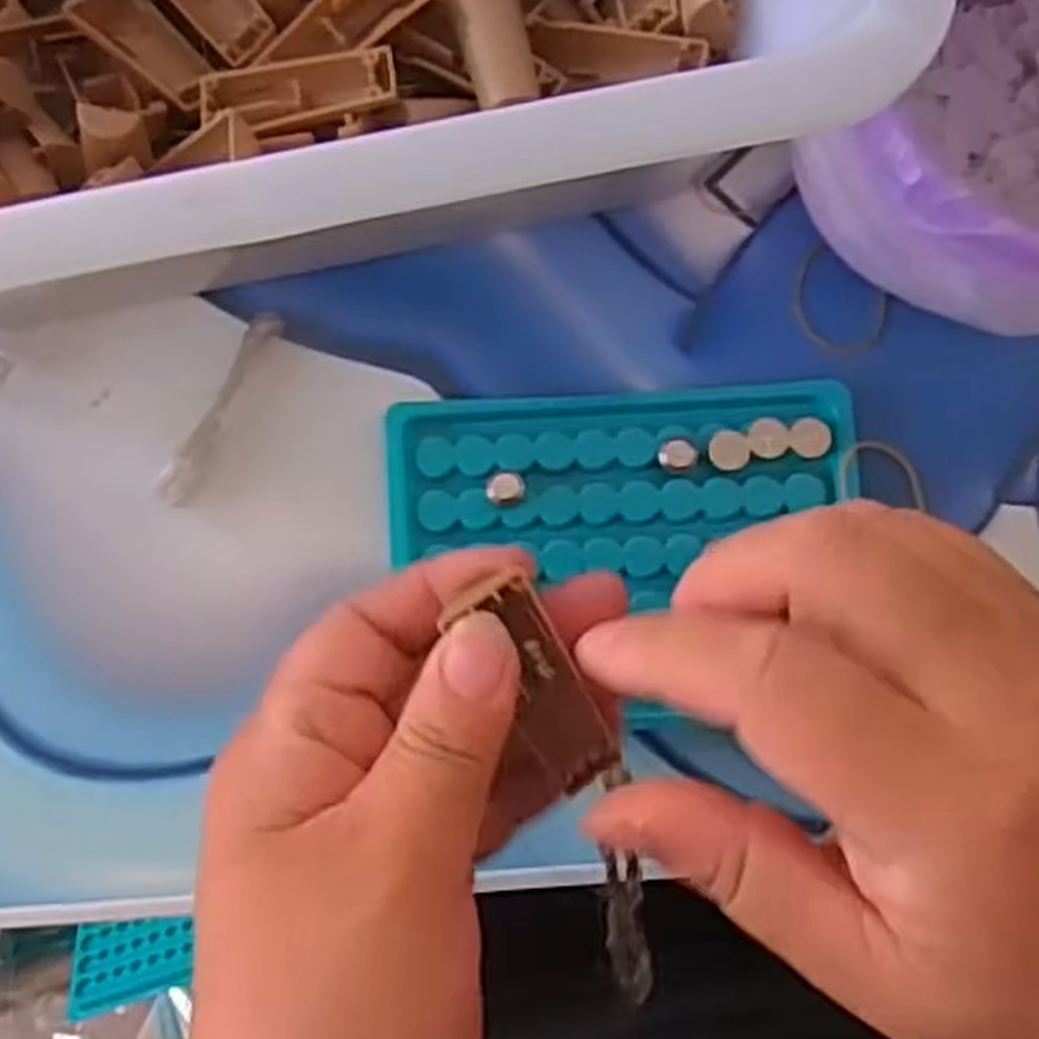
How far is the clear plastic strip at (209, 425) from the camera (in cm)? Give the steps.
Opposite edges: (276, 315), (165, 502)
True size: about 6.4 cm
Size in the image = sqrt((276 - 165)^2 + (502 - 315)^2) = 217 px
Focal length: about 1100 px
Depth = focal length * true size / size in the image = 1100 * 6.4 / 217 = 32.4 cm
